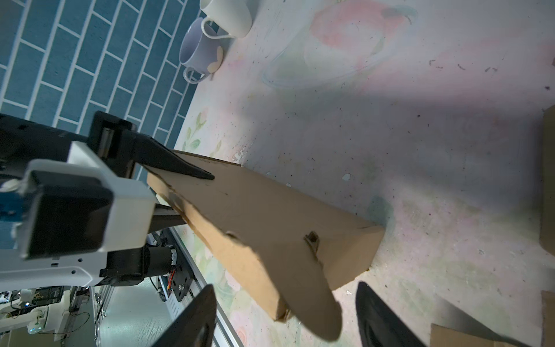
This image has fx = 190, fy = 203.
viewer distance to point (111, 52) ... 50.9 centimeters.
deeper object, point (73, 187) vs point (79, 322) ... Point (79, 322).
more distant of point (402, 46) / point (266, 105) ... Point (266, 105).
